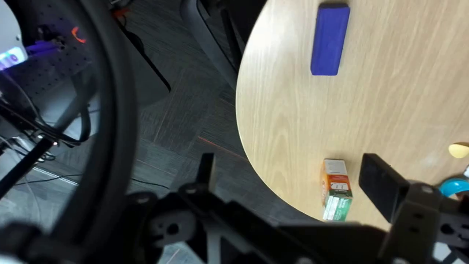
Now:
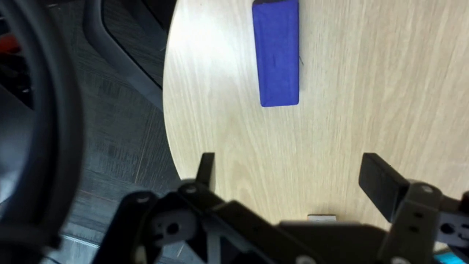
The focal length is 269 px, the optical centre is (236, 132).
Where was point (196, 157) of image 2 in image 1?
[254, 109]
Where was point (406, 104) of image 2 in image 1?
[405, 82]
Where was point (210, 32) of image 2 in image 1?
[285, 22]
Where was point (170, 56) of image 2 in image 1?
[254, 35]
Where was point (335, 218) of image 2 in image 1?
[343, 162]
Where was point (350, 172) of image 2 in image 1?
[360, 128]
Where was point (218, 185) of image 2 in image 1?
[265, 131]
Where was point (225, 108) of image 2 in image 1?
[283, 75]
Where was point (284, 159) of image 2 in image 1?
[316, 115]
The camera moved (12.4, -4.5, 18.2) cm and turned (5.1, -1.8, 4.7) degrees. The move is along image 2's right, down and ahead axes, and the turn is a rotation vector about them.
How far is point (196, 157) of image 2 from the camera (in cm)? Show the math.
In image 1: (254, 109)
Lens distortion: small
Corrected for the turn = (254, 109) rotated by (-5.1, 1.8, -4.7) degrees = (261, 131)
Disparity in x = 261 − 196 = 65 px
Pixels from centre = 261 − 236 = 25 px
Depth = (focal length × move right − pixels from centre × move ahead) ÷ disparity = (269 × 12.4 − 25 × 18.2) ÷ 65 = (3335.6 − 455) ÷ 65 = 2880.6 ÷ 65 = 44.3 cm
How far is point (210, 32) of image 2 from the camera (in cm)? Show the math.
In image 1: (285, 22)
Lens distortion: small
Corrected for the turn = (285, 22) rotated by (-5.1, 1.8, -4.7) degrees = (284, 45)
Disparity in x = 284 − 210 = 74 px
Pixels from centre = 284 − 236 = 48 px
Depth = (focal length × move right − pixels from centre × move ahead) ÷ disparity = (269 × 12.4 − 48 × 18.2) ÷ 74 = (3335.6 − 873.6) ÷ 74 = 2462 ÷ 74 = 33.3 cm
